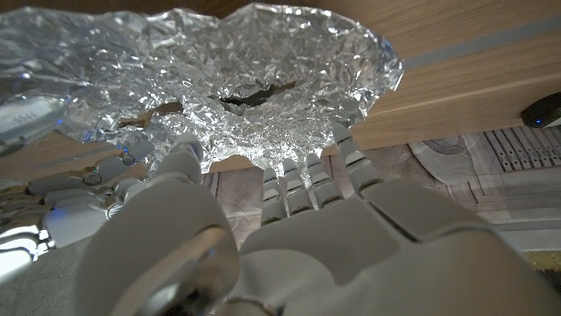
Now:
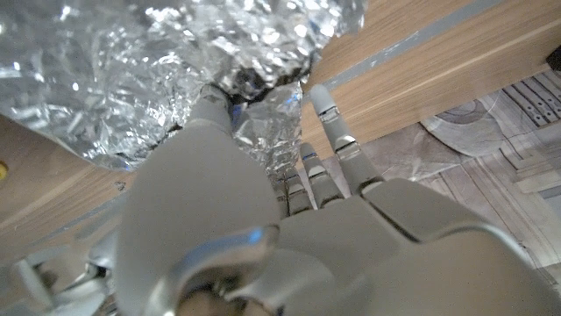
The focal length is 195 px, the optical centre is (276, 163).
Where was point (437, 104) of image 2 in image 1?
[425, 131]
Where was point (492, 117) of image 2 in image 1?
[469, 154]
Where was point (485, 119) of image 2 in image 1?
[463, 155]
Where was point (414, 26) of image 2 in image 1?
[405, 53]
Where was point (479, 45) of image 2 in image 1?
[460, 84]
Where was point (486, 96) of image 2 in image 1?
[468, 135]
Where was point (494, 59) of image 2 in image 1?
[474, 101]
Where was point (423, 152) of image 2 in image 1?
[404, 170]
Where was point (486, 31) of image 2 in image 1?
[465, 73]
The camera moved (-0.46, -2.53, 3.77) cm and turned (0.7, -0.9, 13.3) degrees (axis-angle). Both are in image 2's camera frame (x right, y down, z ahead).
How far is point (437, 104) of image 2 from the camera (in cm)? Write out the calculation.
Match in image 1: (425, 131)
Lens distortion: small
Without the rotation = (425, 131) rotated by (-0.7, 0.9, -13.3) degrees = (418, 99)
Parallax in x = 418 - 437 = -19 px
Pixels from centre = 418 - 276 = 142 px
Depth = (focal length * move right - pixels from centre * move ahead) / parallax = (195 * (-0.46) - 142 * 3.77) / (-19) = (-89.7 - 535.34) / (-19) = -625.04 / (-19) = 32.9 cm
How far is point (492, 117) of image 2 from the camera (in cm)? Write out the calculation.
Match in image 1: (469, 154)
Lens distortion: small
Without the rotation = (469, 154) rotated by (-0.7, 0.9, -13.3) degrees = (468, 111)
Parallax in x = 468 - 492 = -24 px
Pixels from centre = 468 - 276 = 192 px
Depth = (focal length * move right - pixels from centre * move ahead) / parallax = (195 * (-0.46) - 192 * 3.77) / (-24) = (-89.7 - 723.84) / (-24) = -813.54 / (-24) = 33.9 cm
